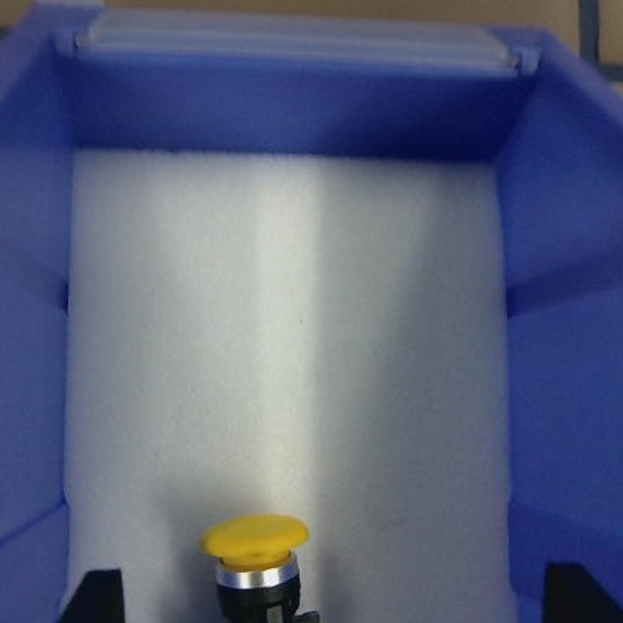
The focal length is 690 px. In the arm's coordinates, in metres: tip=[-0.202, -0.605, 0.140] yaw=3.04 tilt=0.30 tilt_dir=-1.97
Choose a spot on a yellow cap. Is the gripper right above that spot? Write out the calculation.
Yellow cap: at (257, 542)
Going straight down, the gripper lands at: (295, 541)
Offset right in the picture ≈ -0.013 m
Offset up in the picture ≈ 0.001 m
Picture right, in the arm's axes = (cos(yaw), sin(yaw)) = (cos(3.04), sin(3.04)) = (-0.995, 0.101)
Picture up, in the arm's axes = (-sin(yaw), cos(yaw)) = (-0.101, -0.995)
Move = offset right × picture right + offset up × picture up = -0.013 × (-0.995, 0.101) + 0.001 × (-0.101, -0.995) = (0.013, -0.002) m
New position = tip + move = (-0.202, -0.605) + (0.013, -0.002) = (-0.189, -0.607) m
Length of the move = √(0.013² + (-0.002)²) = 0.013 m
Lined up (within 0.02 m)? 0.013 < 0.02, so yes
